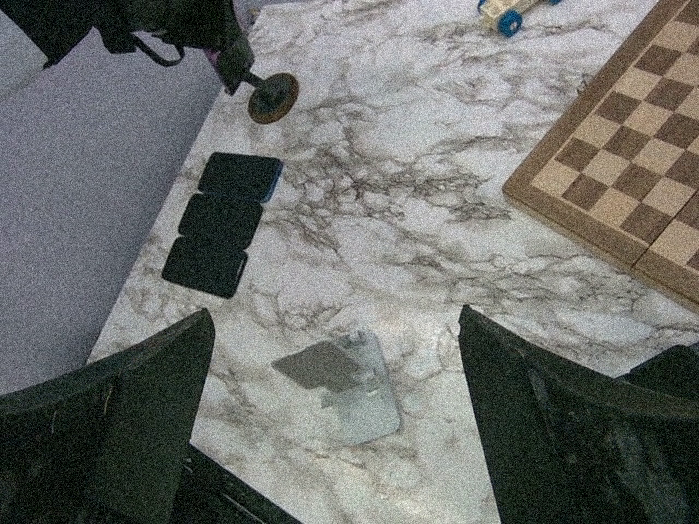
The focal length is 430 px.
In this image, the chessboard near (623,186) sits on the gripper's right.
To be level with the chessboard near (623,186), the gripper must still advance 226mm.
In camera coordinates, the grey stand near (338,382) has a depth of 415mm.
